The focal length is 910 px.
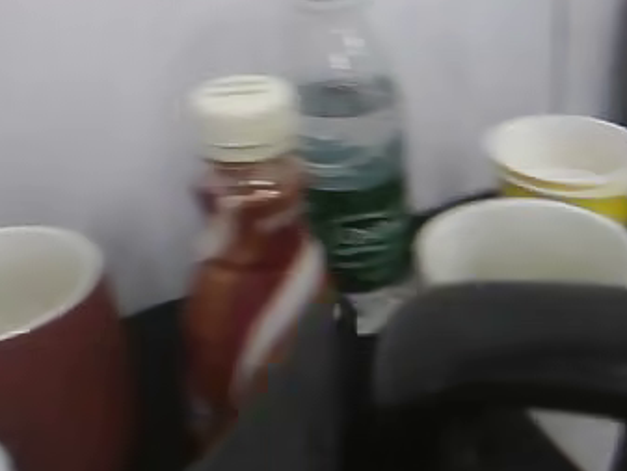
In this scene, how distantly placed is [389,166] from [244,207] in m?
0.132

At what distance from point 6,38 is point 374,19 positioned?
179 mm

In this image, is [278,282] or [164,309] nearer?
[278,282]

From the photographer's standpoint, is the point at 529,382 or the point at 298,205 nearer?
the point at 529,382

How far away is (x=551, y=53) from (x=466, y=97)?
6.7 cm

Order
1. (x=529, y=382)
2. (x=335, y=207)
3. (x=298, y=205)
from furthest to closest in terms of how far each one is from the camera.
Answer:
(x=335, y=207)
(x=298, y=205)
(x=529, y=382)

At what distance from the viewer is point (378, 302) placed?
16.27 inches

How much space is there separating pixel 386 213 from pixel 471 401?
1.025 ft

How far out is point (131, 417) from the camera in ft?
1.167

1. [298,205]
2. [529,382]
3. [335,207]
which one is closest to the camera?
[529,382]

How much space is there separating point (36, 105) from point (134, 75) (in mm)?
43

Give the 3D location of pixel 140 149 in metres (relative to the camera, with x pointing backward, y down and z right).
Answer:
(-0.412, -0.038, -0.077)

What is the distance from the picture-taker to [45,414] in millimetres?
313

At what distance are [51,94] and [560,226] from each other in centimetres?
21.2

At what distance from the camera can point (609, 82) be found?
56.2 centimetres

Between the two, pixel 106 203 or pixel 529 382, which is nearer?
pixel 529 382

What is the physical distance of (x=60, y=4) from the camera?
1.204ft

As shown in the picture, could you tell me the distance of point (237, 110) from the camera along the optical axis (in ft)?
0.857

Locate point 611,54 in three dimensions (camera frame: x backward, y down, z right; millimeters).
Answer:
(-554, -112, 185)

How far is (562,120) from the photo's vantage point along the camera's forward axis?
42.6cm

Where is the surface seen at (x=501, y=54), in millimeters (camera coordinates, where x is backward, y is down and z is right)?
(-507, -102, 107)

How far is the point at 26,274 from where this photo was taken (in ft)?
1.168

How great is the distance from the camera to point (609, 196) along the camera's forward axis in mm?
375
